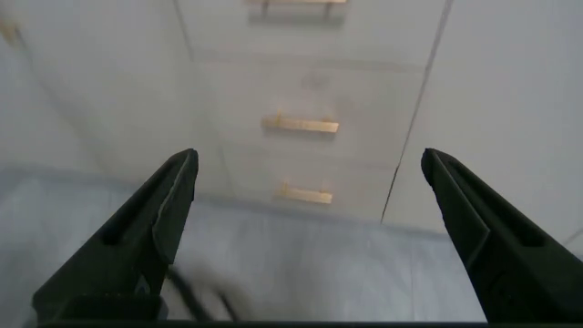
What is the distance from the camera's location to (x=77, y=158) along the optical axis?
2.932ft

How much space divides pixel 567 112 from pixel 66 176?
1.40 meters

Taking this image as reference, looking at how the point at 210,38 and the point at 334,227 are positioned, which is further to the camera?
the point at 334,227

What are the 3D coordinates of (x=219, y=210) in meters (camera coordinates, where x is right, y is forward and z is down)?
(-0.221, 0.945, 0.140)

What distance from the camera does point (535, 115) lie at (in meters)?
0.46

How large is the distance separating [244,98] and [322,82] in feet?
0.51

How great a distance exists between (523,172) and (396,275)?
387 mm

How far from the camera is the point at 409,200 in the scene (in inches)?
26.03

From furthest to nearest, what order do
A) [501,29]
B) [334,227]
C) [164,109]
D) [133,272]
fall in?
[334,227]
[164,109]
[501,29]
[133,272]

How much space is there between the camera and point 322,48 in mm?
460

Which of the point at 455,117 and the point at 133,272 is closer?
the point at 133,272

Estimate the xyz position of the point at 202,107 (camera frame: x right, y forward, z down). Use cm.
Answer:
(-17.6, 60.8, -12.0)

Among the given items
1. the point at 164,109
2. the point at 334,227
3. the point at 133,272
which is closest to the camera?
the point at 133,272

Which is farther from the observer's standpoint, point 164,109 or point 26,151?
point 26,151

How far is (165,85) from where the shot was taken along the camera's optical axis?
0.59m

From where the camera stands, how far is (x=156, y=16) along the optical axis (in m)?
0.48

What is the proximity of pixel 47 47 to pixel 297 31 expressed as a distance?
0.52 m

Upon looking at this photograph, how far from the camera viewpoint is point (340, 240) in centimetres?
84.2

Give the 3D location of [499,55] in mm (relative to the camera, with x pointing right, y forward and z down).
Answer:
(291, 407, -154)

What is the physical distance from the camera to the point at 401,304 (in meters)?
0.73

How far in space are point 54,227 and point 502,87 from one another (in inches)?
48.28

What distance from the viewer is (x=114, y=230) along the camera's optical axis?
3.55 inches

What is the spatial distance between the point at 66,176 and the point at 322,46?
110.1 centimetres
